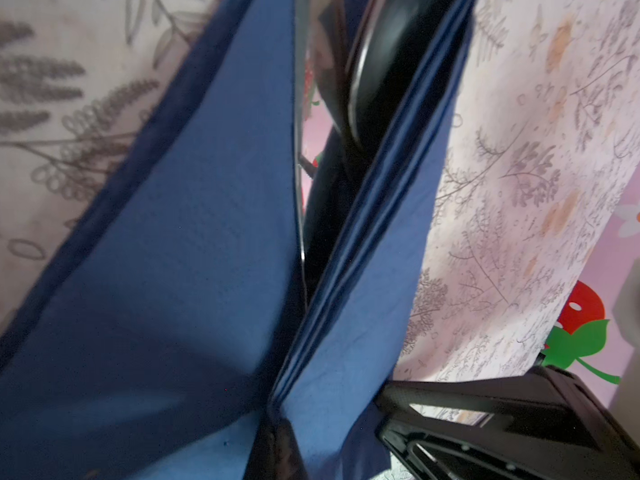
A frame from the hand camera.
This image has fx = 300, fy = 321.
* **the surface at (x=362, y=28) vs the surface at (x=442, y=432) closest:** the surface at (x=362, y=28)
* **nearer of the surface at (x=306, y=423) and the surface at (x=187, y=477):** the surface at (x=187, y=477)
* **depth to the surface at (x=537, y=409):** 14.5 centimeters
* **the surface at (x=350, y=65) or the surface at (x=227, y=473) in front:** the surface at (x=350, y=65)
